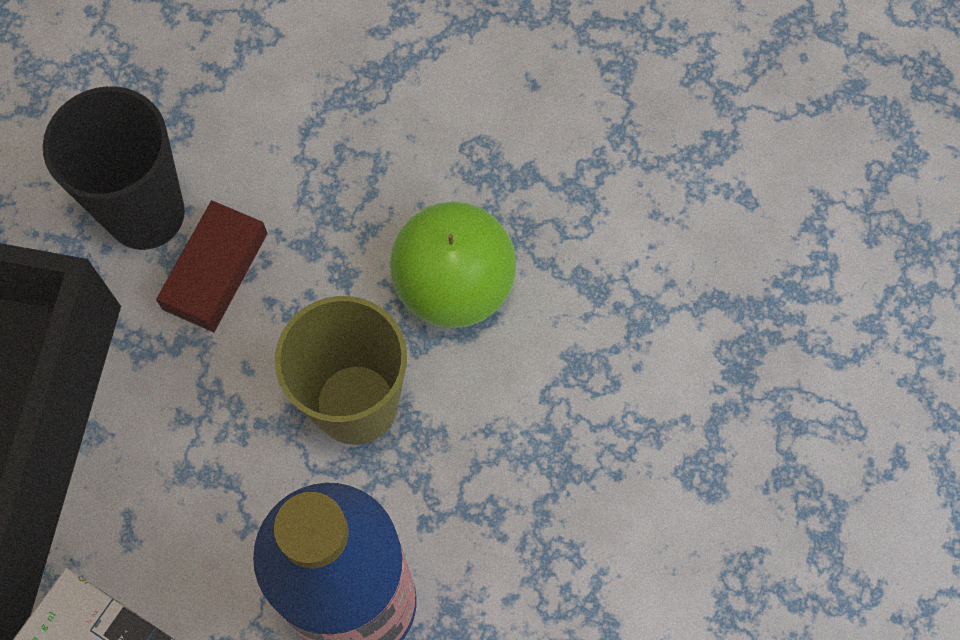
Weighing the cup at pixel (114,158) against the bottle at pixel (335,566) for camera distance, the nearer is the bottle.
The estimated distance from the cup at pixel (114,158) to the block at pixel (212,266) is 8.6cm.
The estimated depth of the surface at (72,32) from the camera is 93.5cm.
The z-distance from the camera to the surface at (380,587) is 66.9cm.
